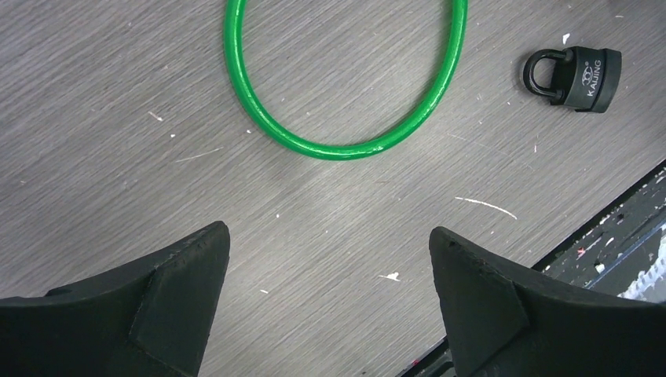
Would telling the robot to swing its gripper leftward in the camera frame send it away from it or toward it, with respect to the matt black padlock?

away from it

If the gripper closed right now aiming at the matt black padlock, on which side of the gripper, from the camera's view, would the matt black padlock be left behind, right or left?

right

